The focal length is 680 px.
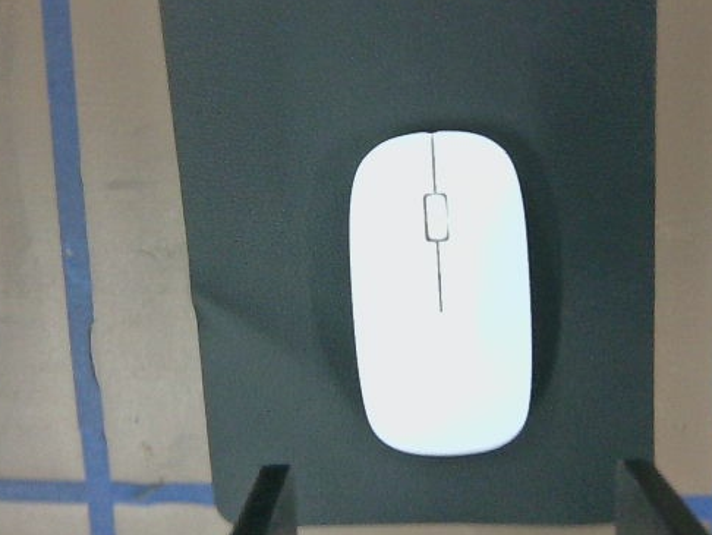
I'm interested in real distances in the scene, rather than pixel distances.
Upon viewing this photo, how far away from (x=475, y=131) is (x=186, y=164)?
4.02 inches

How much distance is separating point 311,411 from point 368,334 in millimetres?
49

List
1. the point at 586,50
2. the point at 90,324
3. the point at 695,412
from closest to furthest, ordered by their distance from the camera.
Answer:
the point at 586,50 → the point at 695,412 → the point at 90,324

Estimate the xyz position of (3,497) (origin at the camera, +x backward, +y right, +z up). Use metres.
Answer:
(-0.281, -0.139, -0.091)

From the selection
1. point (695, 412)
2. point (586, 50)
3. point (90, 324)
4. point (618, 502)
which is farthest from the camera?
point (90, 324)

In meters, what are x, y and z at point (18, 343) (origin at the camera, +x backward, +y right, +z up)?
(-0.266, -0.127, -0.029)

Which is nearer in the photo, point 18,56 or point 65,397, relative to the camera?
point 18,56

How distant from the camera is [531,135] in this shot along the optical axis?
0.229 meters

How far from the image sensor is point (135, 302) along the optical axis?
258 mm

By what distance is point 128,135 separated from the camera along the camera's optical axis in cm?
24.5

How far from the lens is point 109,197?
0.250 meters

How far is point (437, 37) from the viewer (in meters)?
0.226

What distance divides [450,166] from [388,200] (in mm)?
23

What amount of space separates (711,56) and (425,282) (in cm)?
12.1

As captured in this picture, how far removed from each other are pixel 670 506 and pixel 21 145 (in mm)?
235

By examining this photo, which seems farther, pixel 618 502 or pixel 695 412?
pixel 695 412

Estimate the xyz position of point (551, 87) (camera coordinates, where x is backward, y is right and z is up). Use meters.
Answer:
(-0.224, 0.066, 0.061)

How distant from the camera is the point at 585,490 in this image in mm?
251

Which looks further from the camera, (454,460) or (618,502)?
(454,460)

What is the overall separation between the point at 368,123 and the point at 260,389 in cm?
10.6

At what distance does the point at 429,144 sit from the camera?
8.64 inches

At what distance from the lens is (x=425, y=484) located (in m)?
0.258

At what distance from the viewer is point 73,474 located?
27.5cm
